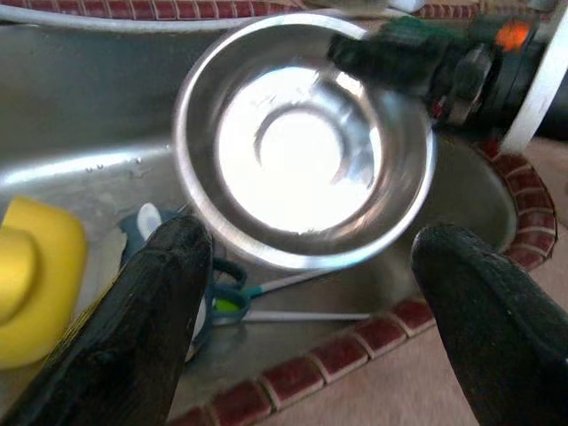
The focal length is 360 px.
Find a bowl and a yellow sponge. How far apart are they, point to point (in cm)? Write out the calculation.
Bowl: pixel (304, 161), depth ≈ 21.7 cm
Yellow sponge: pixel (42, 265), depth ≈ 19.6 cm
Offset across the image ≈ 15.8 cm
Depth offset = 21.7 - 19.6 = 2.1 cm
Distance = sqrt(offset across the image^2 + depth offset^2) = sqrt(15.8^2 + 2.1^2) = 15.9 cm
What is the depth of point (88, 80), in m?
0.32
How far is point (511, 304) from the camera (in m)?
0.06
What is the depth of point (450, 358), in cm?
8.3
